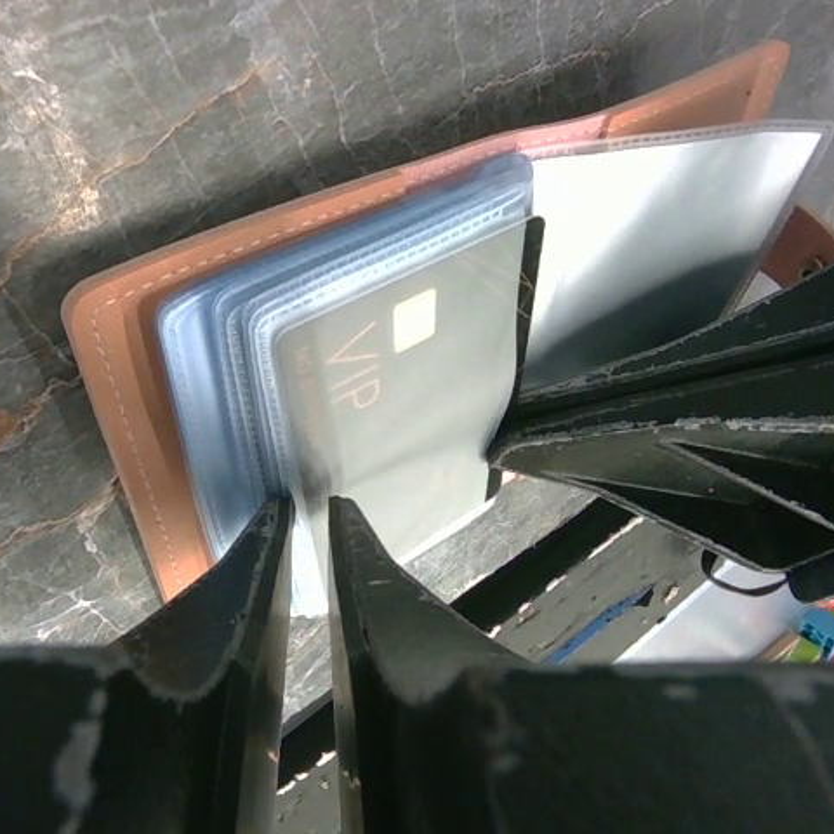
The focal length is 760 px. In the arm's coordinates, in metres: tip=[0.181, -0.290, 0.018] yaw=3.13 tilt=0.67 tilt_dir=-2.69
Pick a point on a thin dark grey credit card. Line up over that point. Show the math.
Thin dark grey credit card: pixel (384, 400)
Going straight down, the gripper lands at: (271, 480)
Offset right in the image ≈ 0.015 m
Offset up in the image ≈ 0.022 m
Image right, in the arm's axes = (cos(yaw), sin(yaw)) = (cos(3.13), sin(3.13)) = (-1.000, 0.012)
Image up, in the arm's axes = (-sin(yaw), cos(yaw)) = (-0.012, -1.000)
Move = offset right × image right + offset up × image up = 0.015 × (-1.000, 0.012) + 0.022 × (-0.012, -1.000) = (-0.015, -0.022) m
Goal = tip + move = (0.181, -0.290) + (-0.015, -0.022) = (0.166, -0.312) m
Length of the move = √((-0.015)² + (-0.022)²) = 0.027 m
Lined up already (within 0.02 m)? 0.027 ≥ 0.02, so no
